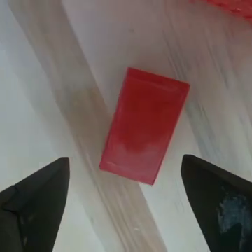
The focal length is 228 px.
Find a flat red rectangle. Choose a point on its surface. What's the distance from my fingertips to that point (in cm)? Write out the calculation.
Where the fingertips would meet: at (129, 167), depth ≈ 11.0 cm
Flat red rectangle: at (143, 125), depth ≈ 12.2 cm
Forward = object depth - fingertip depth = 12.2 - 11.0 = 1.2 cm
Right of the fingertips ≈ 0.9 cm
Down from the fingertips ≈ -2.1 cm
Distance = √(forward² + right² + down²) = √(1.2² + 0.9² + (-2.1)²) = 2.6 cm
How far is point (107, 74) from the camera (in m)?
0.133
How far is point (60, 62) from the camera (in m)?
0.133
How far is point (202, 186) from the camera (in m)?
0.088
